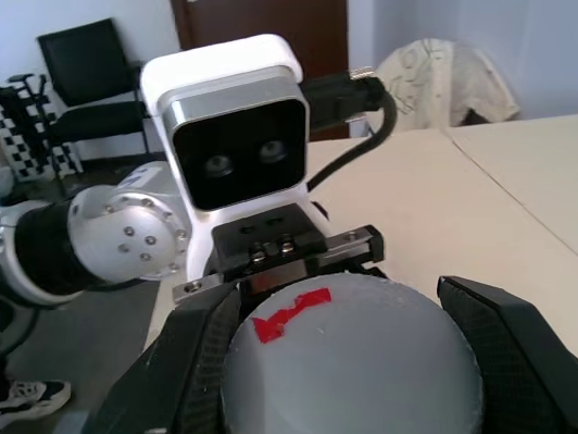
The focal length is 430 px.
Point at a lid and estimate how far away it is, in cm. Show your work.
Pixel: (349, 405)
Endpoints: (222, 395), (482, 395)
Apparent size = 482 - 222 = 260 px
Physical size ≈ 4.6 cm
Depth = focal length * physical size / apparent size = 430 * 4.6 / 260 = 7.6 cm
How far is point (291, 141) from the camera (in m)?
0.138
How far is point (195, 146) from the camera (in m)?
0.124
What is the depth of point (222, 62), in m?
0.122
